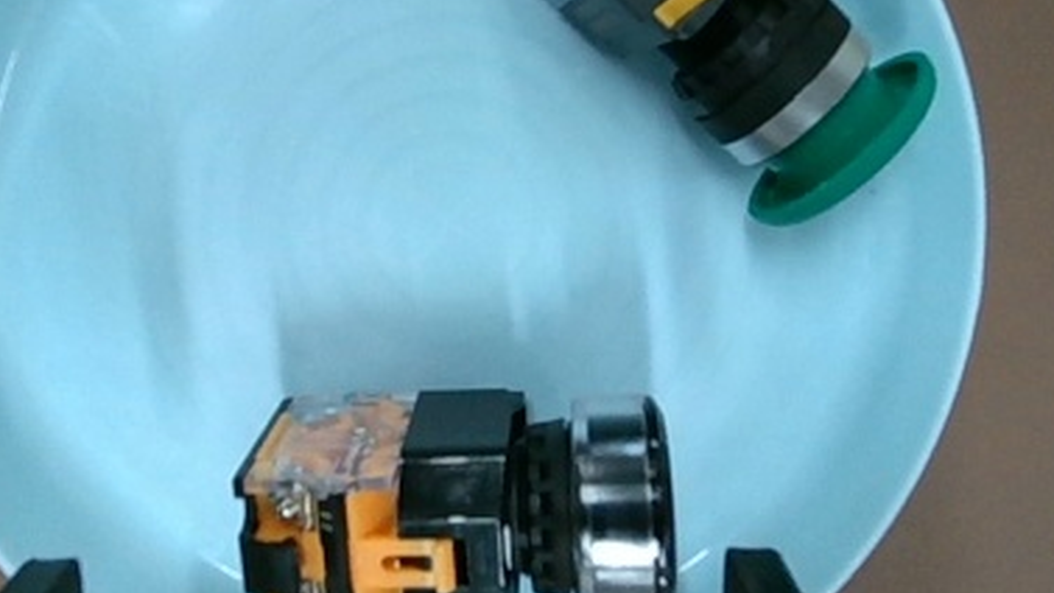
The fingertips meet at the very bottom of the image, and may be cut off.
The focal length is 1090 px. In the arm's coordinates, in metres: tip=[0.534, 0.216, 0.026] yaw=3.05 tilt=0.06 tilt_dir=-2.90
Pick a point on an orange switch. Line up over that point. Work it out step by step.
Orange switch: at (415, 521)
Where the gripper would land: (410, 574)
Gap right in the image ≈ 0.001 m
Gap up in the image ≈ 0.008 m
Image right, in the arm's axes = (cos(yaw), sin(yaw)) = (cos(3.05), sin(3.05)) = (-0.996, 0.091)
Image up, in the arm's axes = (-sin(yaw), cos(yaw)) = (-0.091, -0.996)
Move = gap right × image right + gap up × image up = 0.001 × (-0.996, 0.091) + 0.008 × (-0.091, -0.996) = (-0.002, -0.008) m
Goal = tip + move = (0.534, 0.216) + (-0.002, -0.008) = (0.532, 0.208) m
Length of the move = √((-0.002)² + (-0.008)²) = 0.008 m
Already lined up (within 0.02 m)? 0.008 < 0.02, so yes
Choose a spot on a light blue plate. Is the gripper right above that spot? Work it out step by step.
Light blue plate: at (194, 186)
Where the gripper would land: (410, 574)
Gap right in the image ≈ -0.037 m
Gap up in the image ≈ 0.058 m
Image right, in the arm's axes = (cos(yaw), sin(yaw)) = (cos(3.05), sin(3.05)) = (-0.996, 0.091)
Image up, in the arm's axes = (-sin(yaw), cos(yaw)) = (-0.091, -0.996)
Move = gap right × image right + gap up × image up = -0.037 × (-0.996, 0.091) + 0.058 × (-0.091, -0.996) = (0.032, -0.061) m
Goal = tip + move = (0.534, 0.216) + (0.032, -0.061) = (0.566, 0.155) m
Length of the move = √(0.032² + (-0.061)²) = 0.069 m
Lined up (within 0.02 m)? 0.069 ≥ 0.02, so no
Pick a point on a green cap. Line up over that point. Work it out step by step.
Green cap: at (848, 144)
Where the gripper would land: (410, 574)
Gap right in the image ≈ 0.072 m
Gap up in the image ≈ 0.064 m
Image right, in the arm's axes = (cos(yaw), sin(yaw)) = (cos(3.05), sin(3.05)) = (-0.996, 0.091)
Image up, in the arm's axes = (-sin(yaw), cos(yaw)) = (-0.091, -0.996)
Move = gap right × image right + gap up × image up = 0.072 × (-0.996, 0.091) + 0.064 × (-0.091, -0.996) = (-0.078, -0.057) m
Goal = tip + move = (0.534, 0.216) + (-0.078, -0.057) = (0.456, 0.159) m
Length of the move = √((-0.078)² + (-0.057)²) = 0.097 m
Already lined up (within 0.02 m)? 0.097 ≥ 0.02, so no
